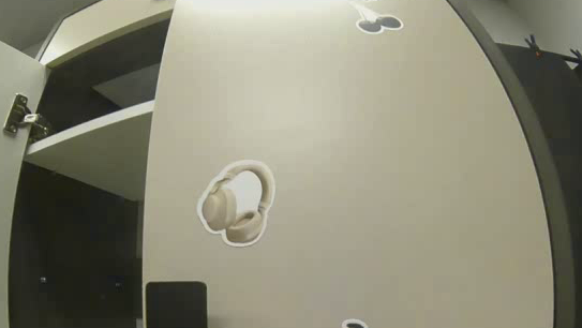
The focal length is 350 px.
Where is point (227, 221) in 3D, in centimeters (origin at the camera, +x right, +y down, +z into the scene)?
(-3.7, 3.8, 19.6)

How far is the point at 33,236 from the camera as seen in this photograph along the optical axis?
0.336 m

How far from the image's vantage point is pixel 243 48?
0.263 m

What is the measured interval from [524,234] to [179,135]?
0.756ft

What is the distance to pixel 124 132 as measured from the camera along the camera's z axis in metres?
0.344

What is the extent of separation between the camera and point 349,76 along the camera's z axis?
0.233 meters

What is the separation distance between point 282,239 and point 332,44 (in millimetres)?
170

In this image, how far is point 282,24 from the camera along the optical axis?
0.272 meters

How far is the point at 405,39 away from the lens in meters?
0.246

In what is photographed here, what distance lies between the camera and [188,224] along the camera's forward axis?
0.199m

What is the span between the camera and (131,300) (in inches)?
19.91

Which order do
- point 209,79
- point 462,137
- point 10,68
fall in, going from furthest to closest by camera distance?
1. point 10,68
2. point 209,79
3. point 462,137

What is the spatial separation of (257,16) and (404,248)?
0.800ft

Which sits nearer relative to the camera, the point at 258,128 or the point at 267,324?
the point at 267,324

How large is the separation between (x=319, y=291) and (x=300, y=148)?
0.096 metres

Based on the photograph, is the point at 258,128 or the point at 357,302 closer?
the point at 357,302

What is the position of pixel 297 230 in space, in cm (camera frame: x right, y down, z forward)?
(0.4, 4.2, 18.7)

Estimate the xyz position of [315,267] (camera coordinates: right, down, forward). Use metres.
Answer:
(0.014, 0.062, 0.176)

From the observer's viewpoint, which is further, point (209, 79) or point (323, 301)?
point (209, 79)

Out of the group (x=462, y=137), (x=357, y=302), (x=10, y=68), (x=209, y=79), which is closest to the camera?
(x=357, y=302)

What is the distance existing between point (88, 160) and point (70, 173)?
56 mm

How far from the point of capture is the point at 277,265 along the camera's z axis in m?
0.179

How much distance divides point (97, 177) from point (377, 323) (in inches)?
17.66
